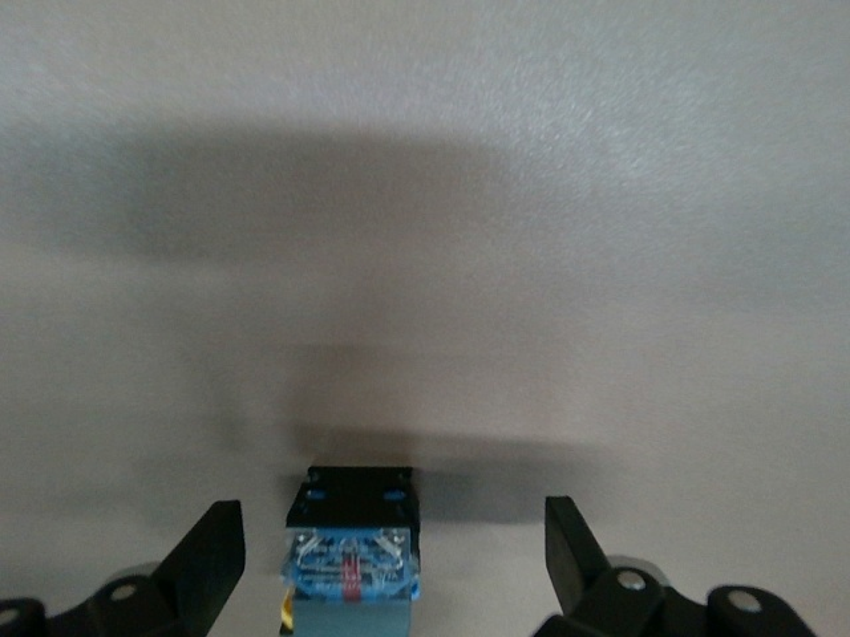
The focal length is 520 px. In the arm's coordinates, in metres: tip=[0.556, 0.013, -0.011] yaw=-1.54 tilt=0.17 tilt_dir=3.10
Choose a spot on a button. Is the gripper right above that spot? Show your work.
Button: pixel (349, 550)
Going straight down, the gripper lands at: (394, 507)
Offset right in the image ≈ -0.009 m
Offset up in the image ≈ 0.012 m (measured parallel to the ground, though from here the point appears below the landing spot)
Image right, in the arm's axes = (cos(yaw), sin(yaw)) = (cos(-1.54), sin(-1.54)) = (0.031, -1.000)
Image up, in the arm's axes = (-sin(yaw), cos(yaw)) = (1.000, 0.031)
Move = offset right × image right + offset up × image up = -0.009 × (0.031, -1.000) + 0.012 × (1.000, 0.031) = (0.012, 0.009) m
New position = tip + move = (0.556, 0.013) + (0.012, 0.009) = (0.568, 0.022) m
Distance to move = √(0.012² + 0.009²) = 0.015 m
Lined up (within 0.02 m)? 0.015 < 0.02, so yes
